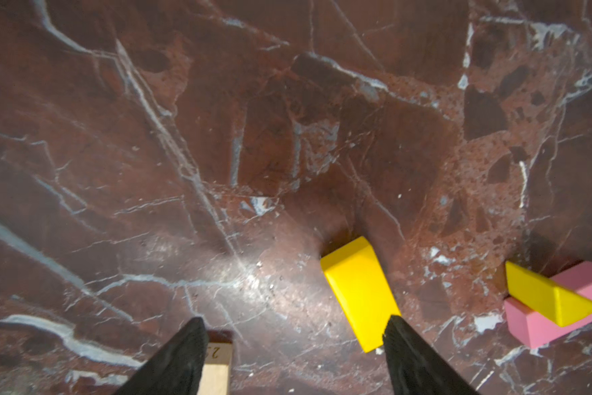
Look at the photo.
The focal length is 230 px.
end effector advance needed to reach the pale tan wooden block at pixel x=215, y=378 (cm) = 0.9
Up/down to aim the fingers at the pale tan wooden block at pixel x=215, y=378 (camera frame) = down
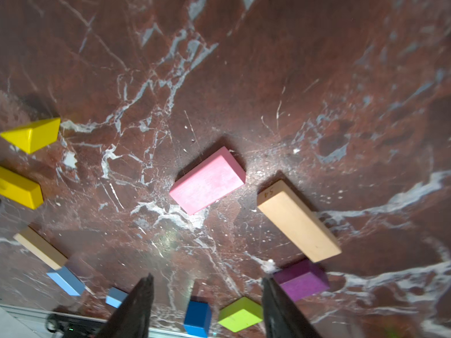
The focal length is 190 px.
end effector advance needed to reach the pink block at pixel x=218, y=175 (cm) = 7.2
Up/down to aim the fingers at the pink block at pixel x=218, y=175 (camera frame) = up
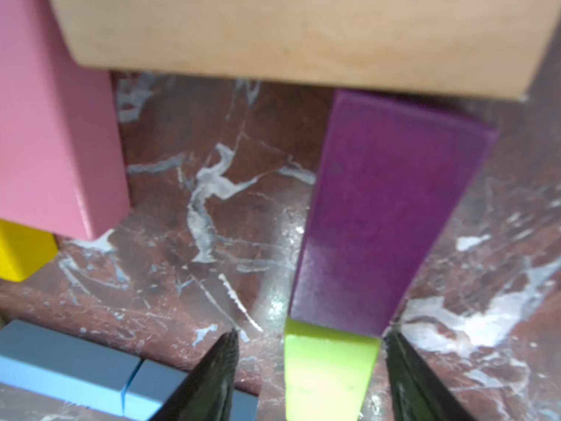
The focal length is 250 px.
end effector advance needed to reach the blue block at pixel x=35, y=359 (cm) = 0.6
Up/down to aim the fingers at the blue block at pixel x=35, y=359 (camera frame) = down
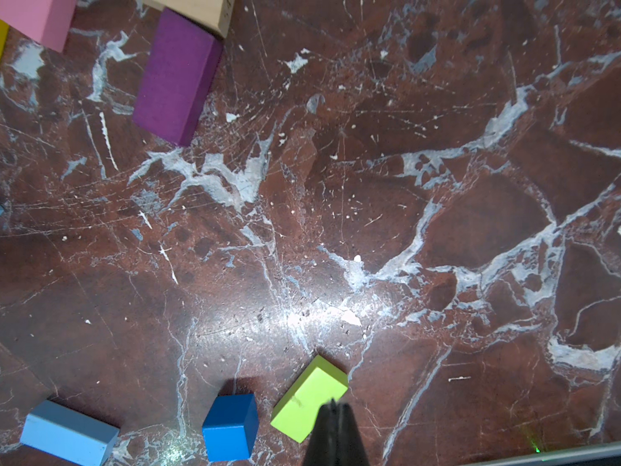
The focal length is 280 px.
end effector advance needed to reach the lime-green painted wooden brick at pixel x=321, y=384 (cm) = 8.4
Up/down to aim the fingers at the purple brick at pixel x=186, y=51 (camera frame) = up
